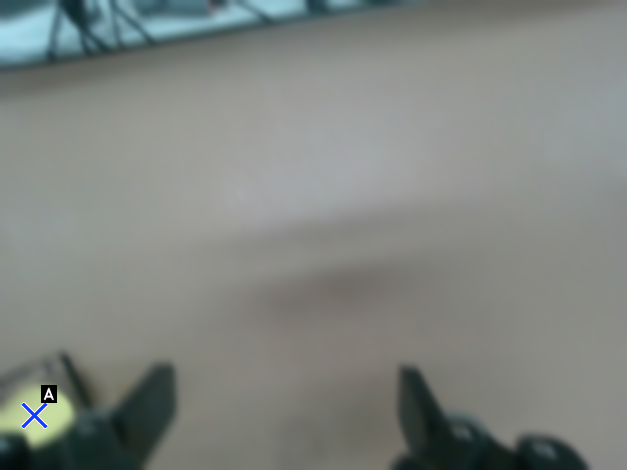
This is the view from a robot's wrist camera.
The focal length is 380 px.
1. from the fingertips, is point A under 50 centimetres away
yes
